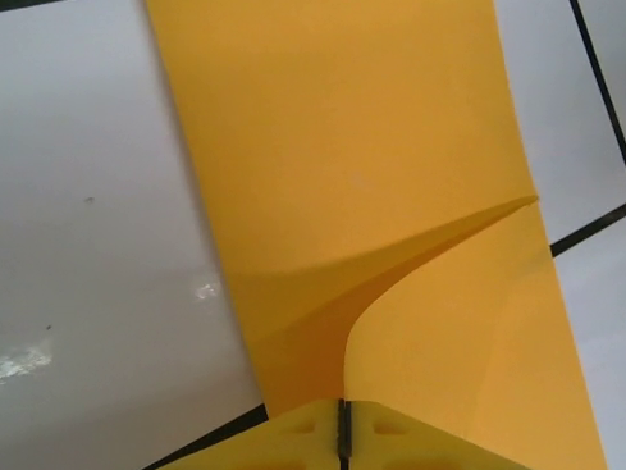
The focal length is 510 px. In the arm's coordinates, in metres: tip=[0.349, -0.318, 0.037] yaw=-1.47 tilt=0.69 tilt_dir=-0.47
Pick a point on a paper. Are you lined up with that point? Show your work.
Paper: pixel (333, 58)
Where the gripper would land if lowered straight down: (297, 398)
Gap right in the image ≈ 0.007 m
Gap up in the image ≈ 0.084 m
Image right, in the arm's axes = (cos(yaw), sin(yaw)) = (cos(-1.47), sin(-1.47)) = (0.101, -0.995)
Image up, in the arm's axes = (-sin(yaw), cos(yaw)) = (0.995, 0.101)
Move = gap right * image right + gap up * image up = 0.007 * (0.101, -0.995) + 0.084 * (0.995, 0.101) = (0.084, 0.002) m
Goal = tip + move = (0.349, -0.318) + (0.084, 0.002) = (0.433, -0.316) m
Length of the move = sqrt(0.084^2 + 0.002^2) = 0.084 m
Lined up (within 0.02 m)? 0.084 >= 0.02, so no
